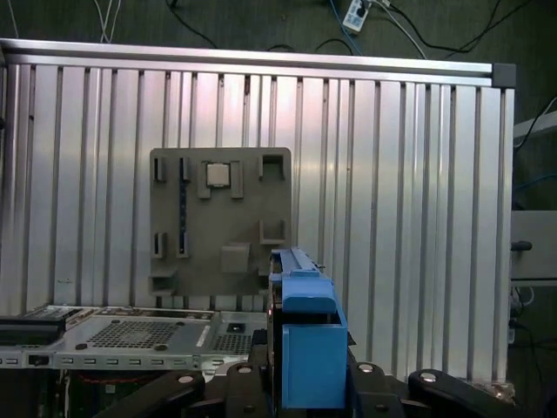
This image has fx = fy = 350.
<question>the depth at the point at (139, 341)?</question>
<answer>About 37.3 cm.</answer>
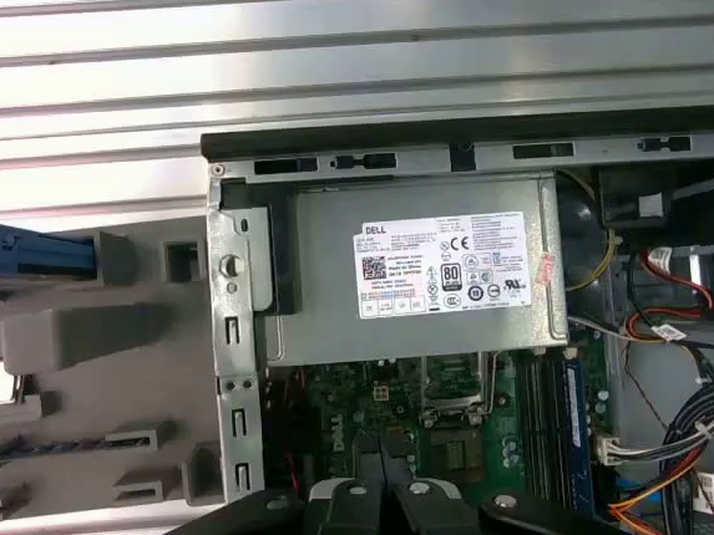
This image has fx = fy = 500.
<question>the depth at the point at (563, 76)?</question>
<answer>About 39.4 cm.</answer>
